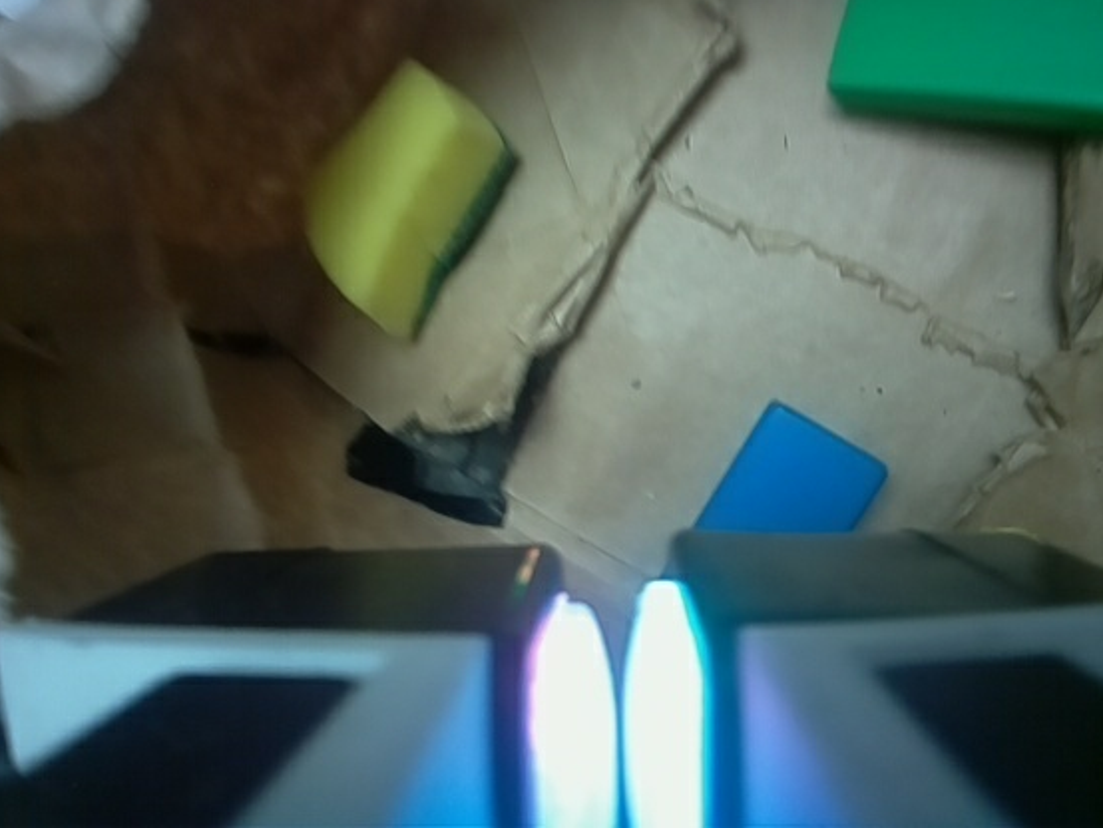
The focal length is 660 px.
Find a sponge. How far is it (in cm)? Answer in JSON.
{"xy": [403, 196], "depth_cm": 16.2}
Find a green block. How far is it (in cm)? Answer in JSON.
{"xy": [1028, 42], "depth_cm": 11.9}
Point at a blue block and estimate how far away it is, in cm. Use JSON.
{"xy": [797, 478], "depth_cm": 14.7}
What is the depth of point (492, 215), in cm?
18.4
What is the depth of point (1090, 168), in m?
0.124
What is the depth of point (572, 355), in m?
0.178
